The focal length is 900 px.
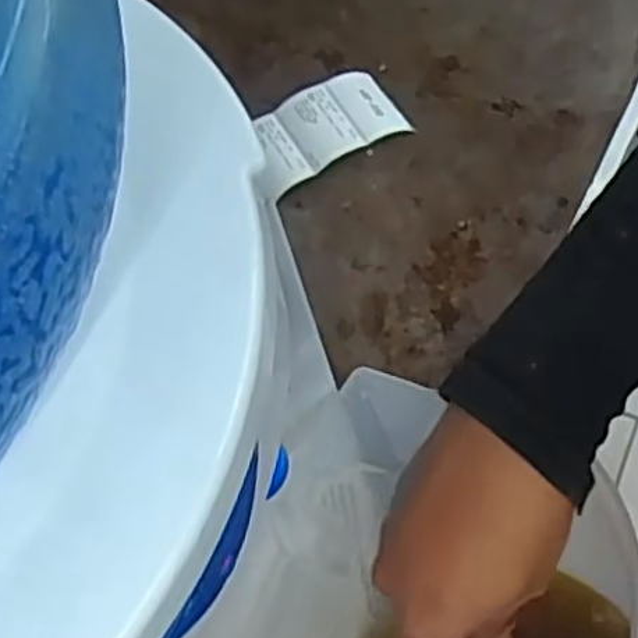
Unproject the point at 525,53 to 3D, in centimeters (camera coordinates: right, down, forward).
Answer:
(15.5, -19.8, 64.8)

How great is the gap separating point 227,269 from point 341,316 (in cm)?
33.7

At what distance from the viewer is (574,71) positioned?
2.086 ft

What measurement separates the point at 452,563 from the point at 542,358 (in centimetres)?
8.0

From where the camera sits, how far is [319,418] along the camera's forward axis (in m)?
0.428

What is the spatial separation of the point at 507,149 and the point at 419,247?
9.6cm

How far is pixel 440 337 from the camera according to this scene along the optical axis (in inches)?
22.47

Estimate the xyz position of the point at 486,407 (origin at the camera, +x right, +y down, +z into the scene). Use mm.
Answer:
(58, 30, 300)

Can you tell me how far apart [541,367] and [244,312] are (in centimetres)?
10.9

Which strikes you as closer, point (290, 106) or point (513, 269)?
point (513, 269)

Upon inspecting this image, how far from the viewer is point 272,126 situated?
640 millimetres

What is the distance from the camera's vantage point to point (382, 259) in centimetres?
60.0

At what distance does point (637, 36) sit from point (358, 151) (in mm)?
230

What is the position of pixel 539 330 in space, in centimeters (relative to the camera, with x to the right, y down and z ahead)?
(7.7, 0.4, 30.6)

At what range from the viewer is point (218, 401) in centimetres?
23.8

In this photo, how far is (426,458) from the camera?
0.332m

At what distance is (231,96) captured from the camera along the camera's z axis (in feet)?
0.914

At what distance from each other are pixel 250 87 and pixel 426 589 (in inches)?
17.39

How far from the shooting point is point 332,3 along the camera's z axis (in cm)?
69.2
